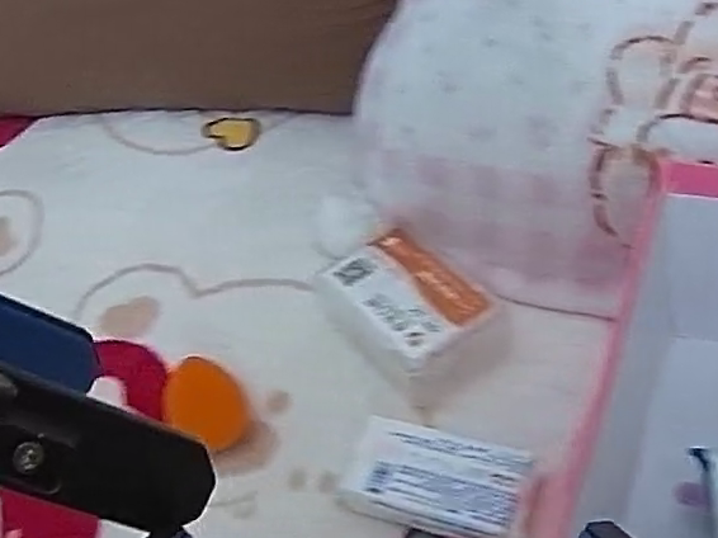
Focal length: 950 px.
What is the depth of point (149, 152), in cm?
59.7
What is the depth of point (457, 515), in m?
0.384
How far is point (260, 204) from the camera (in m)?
0.549
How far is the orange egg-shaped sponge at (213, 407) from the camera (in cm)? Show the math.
Physical size ≈ 4.7 cm
Endpoints: (167, 378), (251, 431)
Size in the image = sqrt((251 - 167)^2 + (431 - 378)^2) = 99 px
Distance from the camera = focal length * physical size / size in the image = 950 * 4.7 / 99 = 45.1 cm
